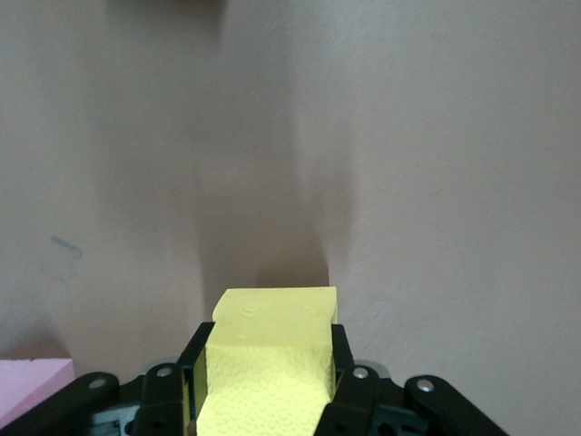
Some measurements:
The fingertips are 0.043 meters off the table.
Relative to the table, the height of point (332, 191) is 0.000 meters.
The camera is 0.198 meters above the table.
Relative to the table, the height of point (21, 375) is 0.016 meters.
